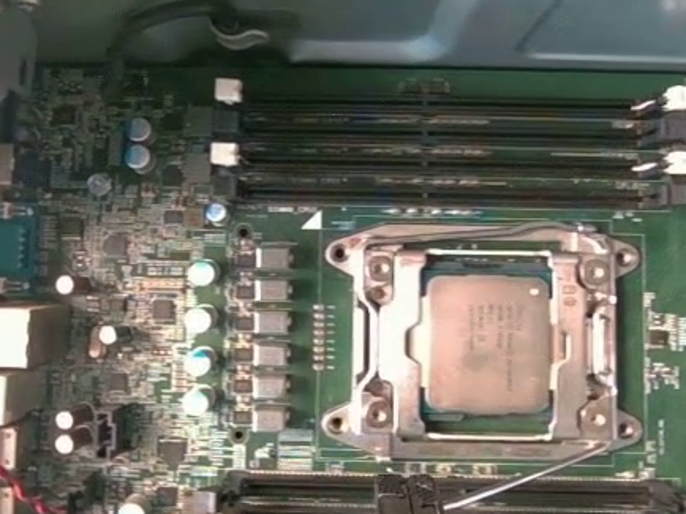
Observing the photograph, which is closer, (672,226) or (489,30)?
(489,30)

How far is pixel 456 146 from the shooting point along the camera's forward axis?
20.8 centimetres

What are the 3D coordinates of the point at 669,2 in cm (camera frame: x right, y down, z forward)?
(8.5, -6.6, 16.1)

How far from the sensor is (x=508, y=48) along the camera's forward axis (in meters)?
0.195

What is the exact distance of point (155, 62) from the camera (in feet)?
0.680

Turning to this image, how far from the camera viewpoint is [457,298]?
0.201 metres

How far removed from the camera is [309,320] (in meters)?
0.208

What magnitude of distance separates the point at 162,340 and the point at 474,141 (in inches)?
4.82

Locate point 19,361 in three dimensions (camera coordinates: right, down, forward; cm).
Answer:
(-9.3, 3.0, 18.0)

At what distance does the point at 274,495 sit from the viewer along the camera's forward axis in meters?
0.204

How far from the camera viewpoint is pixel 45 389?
0.206m

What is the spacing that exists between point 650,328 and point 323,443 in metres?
0.113

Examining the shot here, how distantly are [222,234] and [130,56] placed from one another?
0.067 meters

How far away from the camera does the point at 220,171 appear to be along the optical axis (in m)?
0.198

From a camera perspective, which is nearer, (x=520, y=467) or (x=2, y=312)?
(x=2, y=312)

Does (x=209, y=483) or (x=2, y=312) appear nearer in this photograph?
(x=2, y=312)

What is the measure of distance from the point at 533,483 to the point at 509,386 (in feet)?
0.109

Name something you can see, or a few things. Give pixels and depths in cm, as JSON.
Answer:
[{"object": "silvery cpu cover", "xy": [375, 342], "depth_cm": 20.3}]
